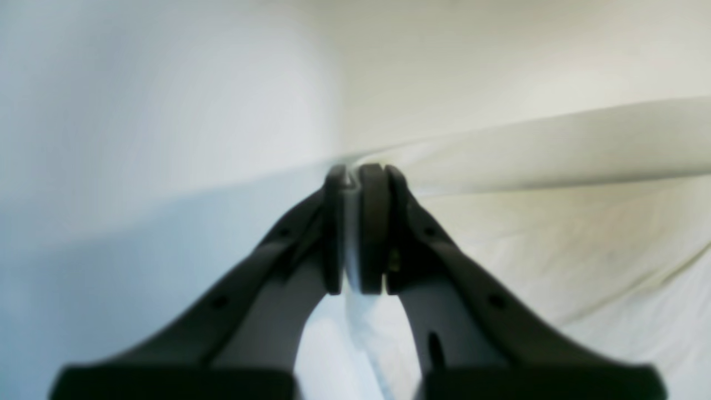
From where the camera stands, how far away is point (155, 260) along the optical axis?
0.183 meters

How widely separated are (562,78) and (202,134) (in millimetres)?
202

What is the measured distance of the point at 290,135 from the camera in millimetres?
169

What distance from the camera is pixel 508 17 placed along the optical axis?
0.519 feet

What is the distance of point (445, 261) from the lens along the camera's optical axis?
7.4 cm

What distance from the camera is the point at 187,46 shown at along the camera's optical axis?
16.1 cm

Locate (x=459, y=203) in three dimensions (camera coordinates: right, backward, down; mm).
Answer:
(57, -177, 0)

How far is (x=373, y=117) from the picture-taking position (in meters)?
0.168

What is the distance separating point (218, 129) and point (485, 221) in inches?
6.43

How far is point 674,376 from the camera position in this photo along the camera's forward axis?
0.660 ft

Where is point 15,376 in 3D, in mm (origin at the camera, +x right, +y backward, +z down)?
(-237, -199, 118)

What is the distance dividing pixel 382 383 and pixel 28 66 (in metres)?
0.282

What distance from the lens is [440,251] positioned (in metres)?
0.078

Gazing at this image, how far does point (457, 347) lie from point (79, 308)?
23.7 cm

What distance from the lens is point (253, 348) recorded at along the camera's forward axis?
0.062m

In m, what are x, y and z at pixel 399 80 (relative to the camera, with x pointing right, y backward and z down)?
(0.020, -0.164, -0.067)

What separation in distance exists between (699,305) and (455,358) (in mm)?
236
